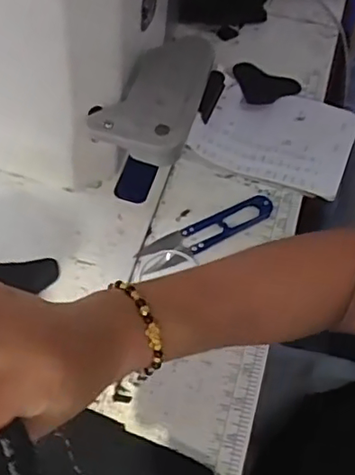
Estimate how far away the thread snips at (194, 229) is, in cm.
49.0
